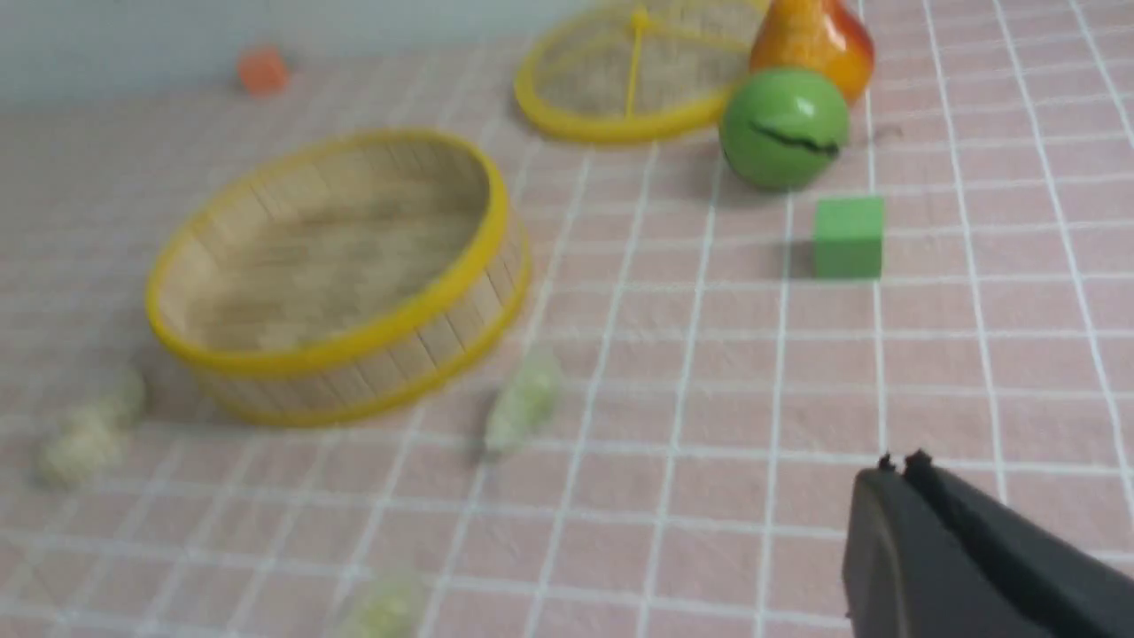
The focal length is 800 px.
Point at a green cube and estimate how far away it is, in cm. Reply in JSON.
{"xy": [848, 218], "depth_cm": 44.4}
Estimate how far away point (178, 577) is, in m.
0.42
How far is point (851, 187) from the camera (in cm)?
51.2
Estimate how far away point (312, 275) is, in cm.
52.6
